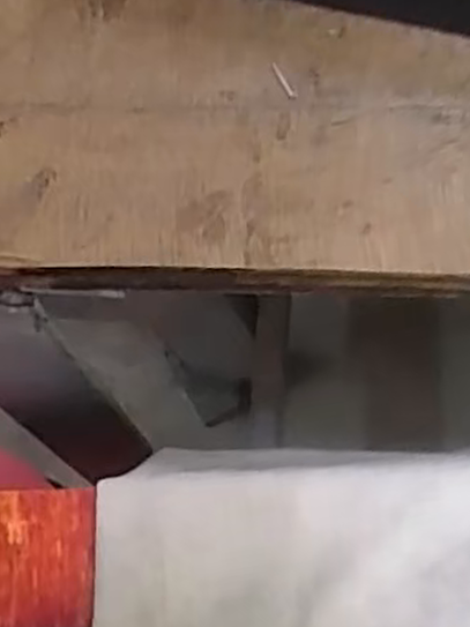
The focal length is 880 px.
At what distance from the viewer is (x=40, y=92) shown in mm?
275

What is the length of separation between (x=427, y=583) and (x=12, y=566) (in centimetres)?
11.5

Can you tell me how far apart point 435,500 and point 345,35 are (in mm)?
143

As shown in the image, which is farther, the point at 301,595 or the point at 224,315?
the point at 224,315

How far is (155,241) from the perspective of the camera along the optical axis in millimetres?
250

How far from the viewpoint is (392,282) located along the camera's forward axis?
0.790 ft

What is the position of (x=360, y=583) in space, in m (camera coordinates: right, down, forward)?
(0.033, 0.071, 0.231)

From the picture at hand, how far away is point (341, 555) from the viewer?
0.773 ft

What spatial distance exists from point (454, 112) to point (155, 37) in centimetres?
9.8

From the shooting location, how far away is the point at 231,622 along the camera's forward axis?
9.13 inches

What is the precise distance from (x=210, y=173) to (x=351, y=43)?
2.44 inches

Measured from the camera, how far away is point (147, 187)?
25.8cm

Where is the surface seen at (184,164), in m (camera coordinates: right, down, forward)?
(-0.014, -0.043, 0.259)

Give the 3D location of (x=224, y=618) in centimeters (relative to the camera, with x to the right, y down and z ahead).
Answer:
(-0.2, 7.9, 23.3)

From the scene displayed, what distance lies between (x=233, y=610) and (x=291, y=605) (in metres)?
0.015

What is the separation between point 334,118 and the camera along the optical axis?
25.8 cm

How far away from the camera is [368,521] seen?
0.784 feet

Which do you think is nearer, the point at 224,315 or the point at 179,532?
the point at 179,532

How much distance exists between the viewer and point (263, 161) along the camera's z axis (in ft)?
0.838

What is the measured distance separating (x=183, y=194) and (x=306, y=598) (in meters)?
0.116
